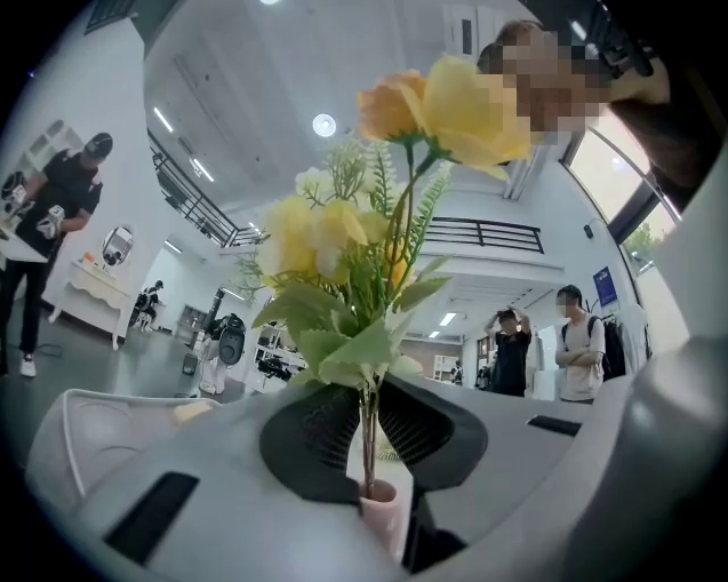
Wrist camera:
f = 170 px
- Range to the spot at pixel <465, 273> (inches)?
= 85.0
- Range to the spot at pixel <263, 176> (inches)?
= 162.6
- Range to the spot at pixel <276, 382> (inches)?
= 92.6
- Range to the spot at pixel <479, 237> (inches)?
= 97.4
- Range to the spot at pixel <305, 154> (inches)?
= 143.1
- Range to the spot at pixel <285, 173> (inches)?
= 160.9
